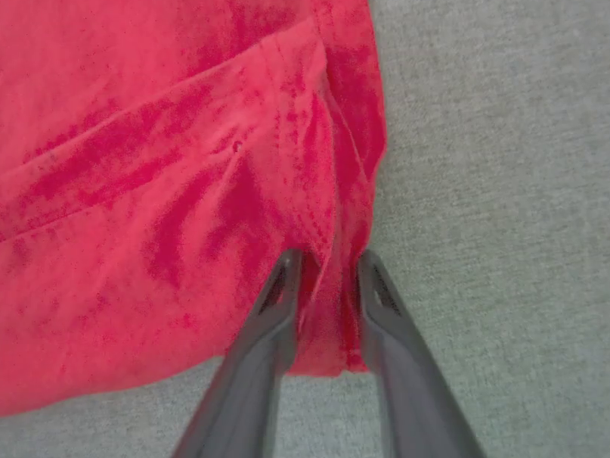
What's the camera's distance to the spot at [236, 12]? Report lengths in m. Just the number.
0.118
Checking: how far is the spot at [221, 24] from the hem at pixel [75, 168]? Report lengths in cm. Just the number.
6.5
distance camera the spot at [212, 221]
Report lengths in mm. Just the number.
115
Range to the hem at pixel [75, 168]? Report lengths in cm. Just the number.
12.1
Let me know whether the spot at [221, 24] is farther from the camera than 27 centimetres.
Nope.
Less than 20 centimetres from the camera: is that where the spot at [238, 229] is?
Yep.
